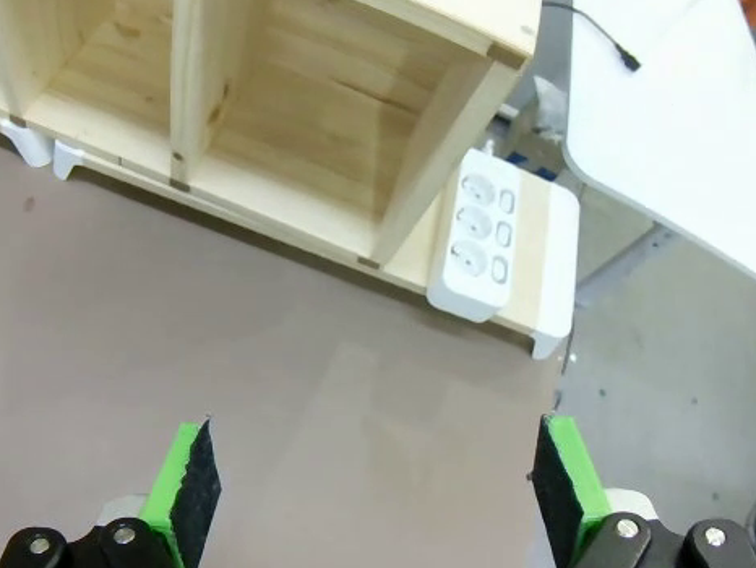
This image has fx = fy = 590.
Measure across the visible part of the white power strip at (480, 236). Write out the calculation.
Real span ~ 7.6 cm
Opposite edges: (440, 229), (515, 243)
Span in pixels = sqrt((515 - 440)**2 + (243 - 229)**2) = 76 px
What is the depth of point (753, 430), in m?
1.800
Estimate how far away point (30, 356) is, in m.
0.472
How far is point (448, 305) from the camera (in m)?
0.538
